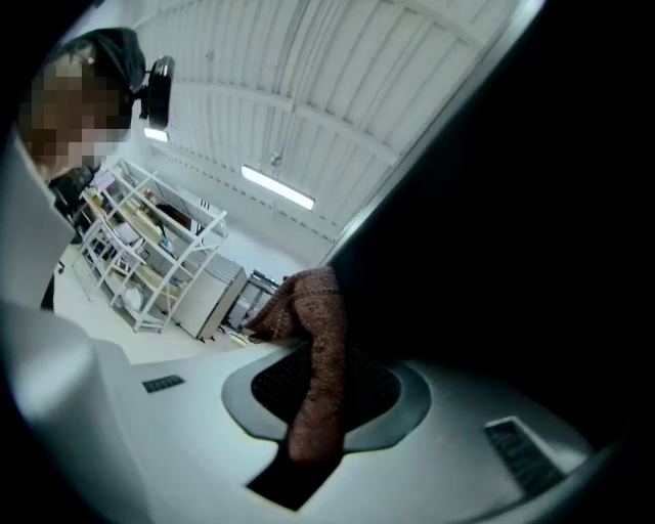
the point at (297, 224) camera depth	10 feet
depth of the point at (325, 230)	9 feet
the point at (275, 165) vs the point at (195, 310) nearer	the point at (275, 165)
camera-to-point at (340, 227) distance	9 feet
